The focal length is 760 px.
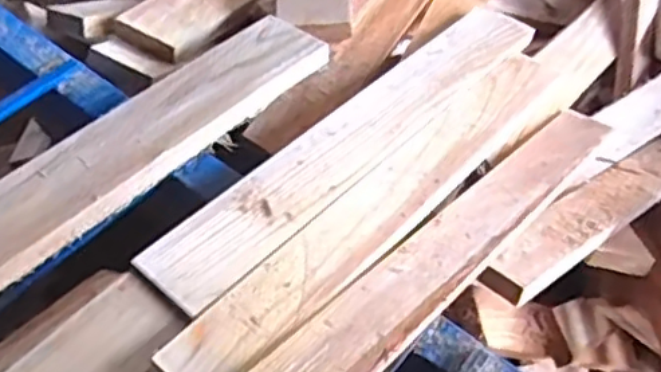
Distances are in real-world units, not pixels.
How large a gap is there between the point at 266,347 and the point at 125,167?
19.3 cm

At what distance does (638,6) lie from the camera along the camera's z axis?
927mm

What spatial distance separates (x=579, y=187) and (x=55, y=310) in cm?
51.7

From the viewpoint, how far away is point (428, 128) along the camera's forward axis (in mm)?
663

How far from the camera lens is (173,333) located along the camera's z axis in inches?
19.11

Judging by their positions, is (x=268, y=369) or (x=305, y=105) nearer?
(x=268, y=369)

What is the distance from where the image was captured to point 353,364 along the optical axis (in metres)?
0.47

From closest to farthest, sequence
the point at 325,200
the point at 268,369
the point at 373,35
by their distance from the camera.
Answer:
the point at 268,369
the point at 325,200
the point at 373,35

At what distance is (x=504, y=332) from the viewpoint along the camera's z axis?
65.7cm

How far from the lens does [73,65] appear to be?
0.68 meters

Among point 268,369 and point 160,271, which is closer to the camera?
point 268,369

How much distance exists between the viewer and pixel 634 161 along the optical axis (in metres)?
0.84

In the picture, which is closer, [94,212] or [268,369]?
[268,369]

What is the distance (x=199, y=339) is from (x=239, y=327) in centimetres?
2.8

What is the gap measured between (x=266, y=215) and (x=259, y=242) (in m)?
0.03

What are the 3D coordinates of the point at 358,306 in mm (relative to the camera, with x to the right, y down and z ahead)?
(19, 83, 513)

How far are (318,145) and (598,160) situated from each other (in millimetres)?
346

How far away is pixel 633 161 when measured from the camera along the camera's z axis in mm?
835

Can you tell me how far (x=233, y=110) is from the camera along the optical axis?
0.64 meters

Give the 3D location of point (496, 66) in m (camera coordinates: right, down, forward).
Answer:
(0.163, -0.117, 0.749)

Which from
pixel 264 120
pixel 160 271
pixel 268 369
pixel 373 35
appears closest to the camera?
pixel 268 369

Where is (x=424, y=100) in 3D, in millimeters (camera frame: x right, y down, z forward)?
(85, -77, 688)

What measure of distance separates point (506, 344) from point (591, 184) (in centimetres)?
22.0
